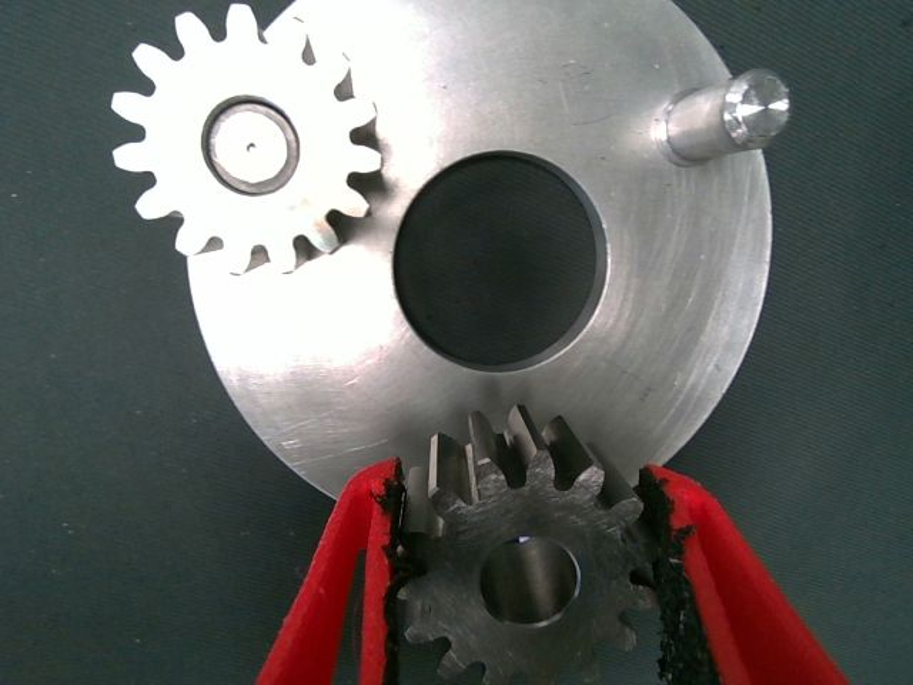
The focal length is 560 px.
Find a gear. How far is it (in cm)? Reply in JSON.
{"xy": [248, 150], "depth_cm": 9.4}
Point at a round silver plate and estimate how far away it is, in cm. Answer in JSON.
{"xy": [559, 82], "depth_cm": 12.2}
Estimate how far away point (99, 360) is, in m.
0.12
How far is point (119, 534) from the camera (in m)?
0.13
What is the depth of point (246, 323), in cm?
12.2
